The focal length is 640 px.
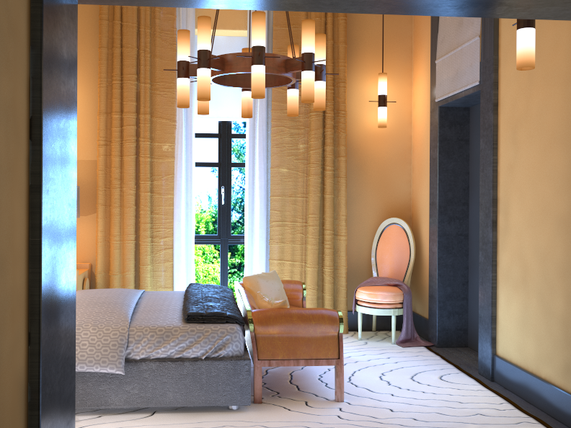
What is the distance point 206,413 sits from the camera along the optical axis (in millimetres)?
3892

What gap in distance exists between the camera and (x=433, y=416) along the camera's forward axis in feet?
12.9

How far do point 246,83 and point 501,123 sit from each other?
1.87 metres

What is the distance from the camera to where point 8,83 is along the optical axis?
5.84 feet

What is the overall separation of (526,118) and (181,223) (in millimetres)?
3249

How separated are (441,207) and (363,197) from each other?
961mm

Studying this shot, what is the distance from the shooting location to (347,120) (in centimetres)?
648

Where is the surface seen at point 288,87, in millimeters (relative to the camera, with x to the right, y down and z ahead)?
(24, -954, 4808)

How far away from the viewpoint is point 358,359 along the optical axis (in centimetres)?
528

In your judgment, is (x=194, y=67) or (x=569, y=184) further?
(x=194, y=67)

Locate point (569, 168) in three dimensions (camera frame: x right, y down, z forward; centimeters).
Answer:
(166, -27, 382)

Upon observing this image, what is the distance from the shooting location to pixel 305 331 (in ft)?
13.4

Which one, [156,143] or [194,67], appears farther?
[156,143]

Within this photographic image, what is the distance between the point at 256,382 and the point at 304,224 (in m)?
2.45

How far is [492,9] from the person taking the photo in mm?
2693

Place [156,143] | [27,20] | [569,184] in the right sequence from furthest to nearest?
[156,143]
[569,184]
[27,20]

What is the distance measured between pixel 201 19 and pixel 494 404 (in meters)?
3.10

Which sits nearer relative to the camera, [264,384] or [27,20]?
[27,20]

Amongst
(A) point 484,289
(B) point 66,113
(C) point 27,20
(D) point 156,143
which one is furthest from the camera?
(D) point 156,143

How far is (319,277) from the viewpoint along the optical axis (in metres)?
6.34

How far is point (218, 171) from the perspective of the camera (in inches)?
259

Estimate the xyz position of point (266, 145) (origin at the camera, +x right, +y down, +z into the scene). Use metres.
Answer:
(-0.19, -0.67, 6.24)

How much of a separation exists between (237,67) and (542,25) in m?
1.96
